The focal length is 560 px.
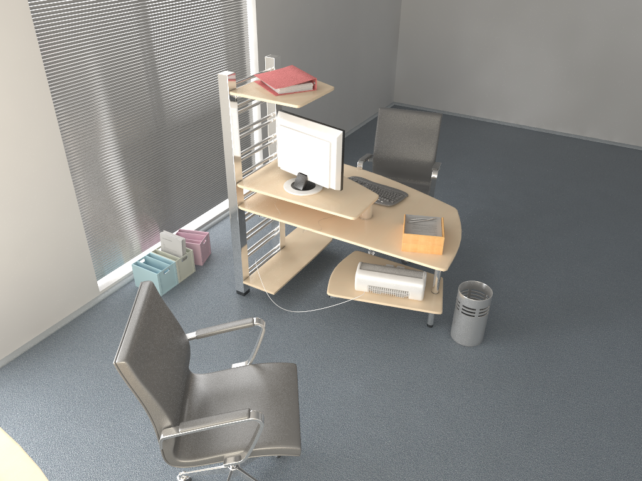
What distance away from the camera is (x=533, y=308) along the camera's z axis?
3.88 m

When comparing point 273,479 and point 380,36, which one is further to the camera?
point 380,36

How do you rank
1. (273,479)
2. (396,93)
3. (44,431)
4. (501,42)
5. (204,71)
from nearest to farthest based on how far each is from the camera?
(273,479), (44,431), (204,71), (501,42), (396,93)

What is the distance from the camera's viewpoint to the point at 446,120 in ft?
23.4

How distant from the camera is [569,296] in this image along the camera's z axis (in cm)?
400

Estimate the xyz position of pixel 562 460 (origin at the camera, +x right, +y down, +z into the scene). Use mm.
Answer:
(1226, 1121, 2827)

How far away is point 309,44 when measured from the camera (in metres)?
5.40

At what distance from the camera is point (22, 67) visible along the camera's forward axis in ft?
9.75

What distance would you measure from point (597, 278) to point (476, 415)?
180 centimetres

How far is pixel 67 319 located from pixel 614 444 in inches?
132

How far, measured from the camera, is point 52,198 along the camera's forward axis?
11.0 feet

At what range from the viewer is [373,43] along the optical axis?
6.62 meters

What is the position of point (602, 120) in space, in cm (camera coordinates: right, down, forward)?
(327, -139, 646)

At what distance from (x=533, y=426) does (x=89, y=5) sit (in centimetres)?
349

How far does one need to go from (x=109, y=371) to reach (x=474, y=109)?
5596 mm

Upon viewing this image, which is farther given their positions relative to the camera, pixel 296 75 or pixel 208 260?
pixel 208 260

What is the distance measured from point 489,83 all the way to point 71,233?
5350mm

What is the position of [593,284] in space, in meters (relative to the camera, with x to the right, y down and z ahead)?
(2.02, 0.33, 4.13)

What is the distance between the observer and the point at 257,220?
192 inches

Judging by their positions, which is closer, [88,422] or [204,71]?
[88,422]

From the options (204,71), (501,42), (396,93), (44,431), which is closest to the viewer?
(44,431)

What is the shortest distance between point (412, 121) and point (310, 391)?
2.19 meters

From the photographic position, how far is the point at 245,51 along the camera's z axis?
4.68m
